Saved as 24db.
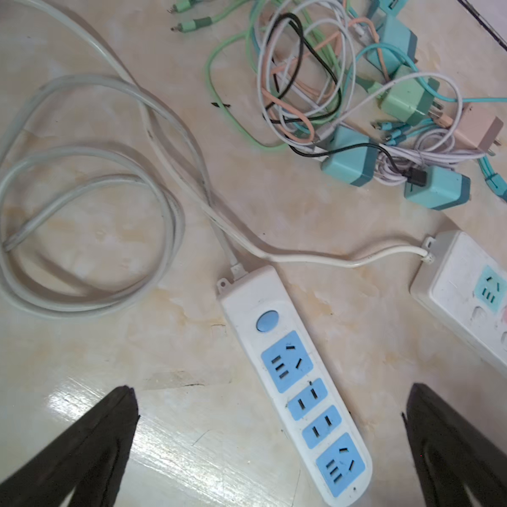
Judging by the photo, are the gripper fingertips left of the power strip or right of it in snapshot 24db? Left
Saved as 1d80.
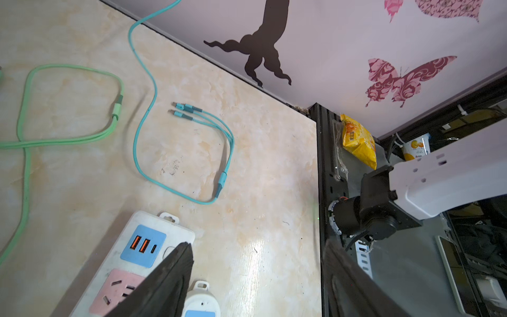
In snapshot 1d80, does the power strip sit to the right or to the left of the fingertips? Left
